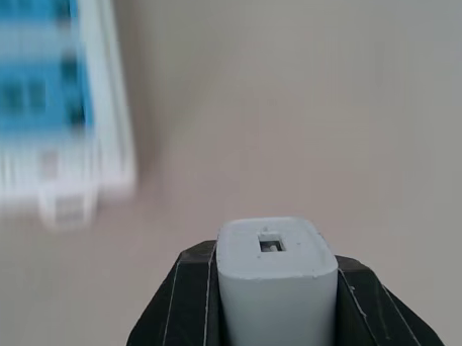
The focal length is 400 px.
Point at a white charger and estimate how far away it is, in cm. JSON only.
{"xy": [274, 300], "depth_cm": 7.1}
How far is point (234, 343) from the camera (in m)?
0.073
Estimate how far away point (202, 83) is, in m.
0.203
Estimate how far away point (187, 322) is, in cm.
6.5
